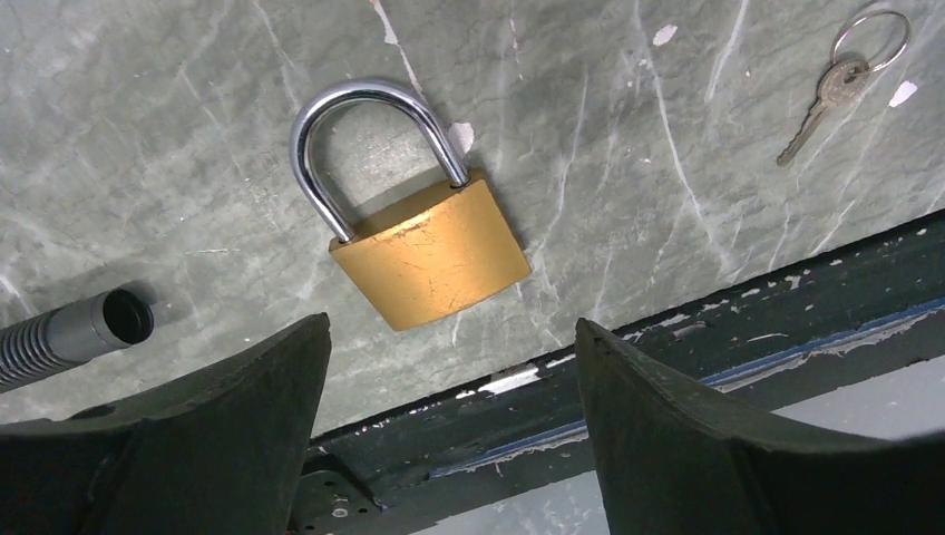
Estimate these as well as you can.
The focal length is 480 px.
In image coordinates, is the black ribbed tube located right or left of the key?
Left.
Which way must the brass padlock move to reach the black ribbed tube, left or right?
Left.
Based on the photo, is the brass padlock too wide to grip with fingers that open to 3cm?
Yes.
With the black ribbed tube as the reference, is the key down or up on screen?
Up.
